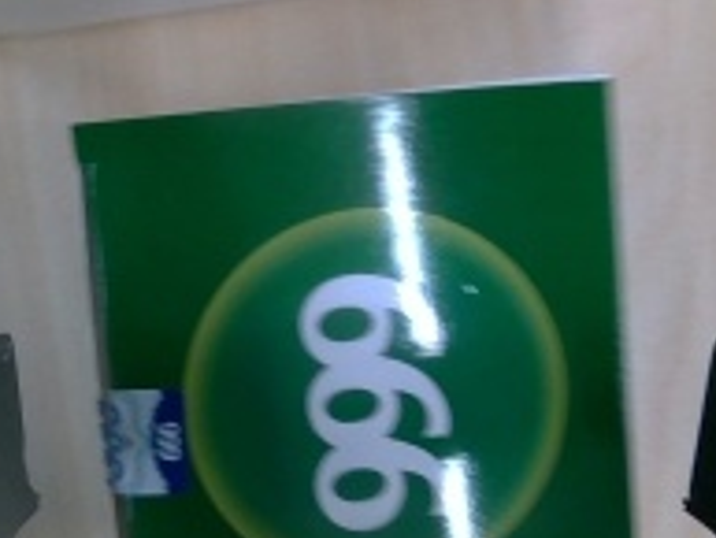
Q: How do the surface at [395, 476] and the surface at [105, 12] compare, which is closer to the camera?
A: The surface at [395, 476]
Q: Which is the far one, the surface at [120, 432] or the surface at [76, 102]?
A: The surface at [76, 102]
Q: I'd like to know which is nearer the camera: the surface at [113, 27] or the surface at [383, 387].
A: The surface at [383, 387]
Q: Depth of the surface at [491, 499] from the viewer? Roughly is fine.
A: Approximately 116mm
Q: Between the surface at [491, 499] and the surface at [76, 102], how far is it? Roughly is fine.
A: Approximately 127mm
